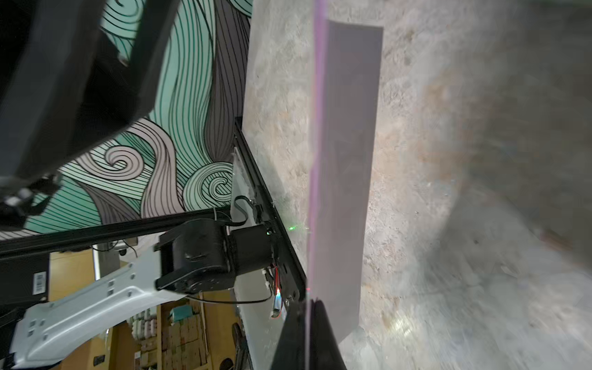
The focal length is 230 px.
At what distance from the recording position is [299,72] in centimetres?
24.4

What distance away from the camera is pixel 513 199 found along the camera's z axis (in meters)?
0.10

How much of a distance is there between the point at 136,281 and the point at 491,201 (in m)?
0.36

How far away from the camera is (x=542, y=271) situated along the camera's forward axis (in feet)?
0.30

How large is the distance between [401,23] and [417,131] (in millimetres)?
58

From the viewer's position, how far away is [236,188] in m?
0.61

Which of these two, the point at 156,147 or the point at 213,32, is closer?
the point at 213,32

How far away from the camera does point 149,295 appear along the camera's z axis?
0.29 metres

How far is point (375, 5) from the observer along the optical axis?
143 mm

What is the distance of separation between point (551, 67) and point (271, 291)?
393mm

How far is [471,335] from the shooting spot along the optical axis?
0.391 ft

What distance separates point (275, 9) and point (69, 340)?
0.46 m

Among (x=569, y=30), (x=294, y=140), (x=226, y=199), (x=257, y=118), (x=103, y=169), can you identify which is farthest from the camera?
(x=226, y=199)

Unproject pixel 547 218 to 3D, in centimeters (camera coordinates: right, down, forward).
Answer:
(9.7, 1.2, 8.7)

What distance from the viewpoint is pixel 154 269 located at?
0.30 m

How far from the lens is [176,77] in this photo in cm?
46.3

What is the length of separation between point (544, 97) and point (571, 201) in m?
0.04

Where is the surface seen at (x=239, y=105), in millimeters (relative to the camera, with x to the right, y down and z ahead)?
(-130, -174, 544)

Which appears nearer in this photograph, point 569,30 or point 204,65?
point 569,30

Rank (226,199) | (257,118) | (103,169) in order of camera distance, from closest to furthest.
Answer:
(257,118) → (103,169) → (226,199)

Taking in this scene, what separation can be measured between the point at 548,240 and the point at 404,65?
0.331 feet

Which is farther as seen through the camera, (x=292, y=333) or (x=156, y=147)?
(x=156, y=147)

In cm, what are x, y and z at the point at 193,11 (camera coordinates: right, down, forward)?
(-17.9, -28.4, 40.6)
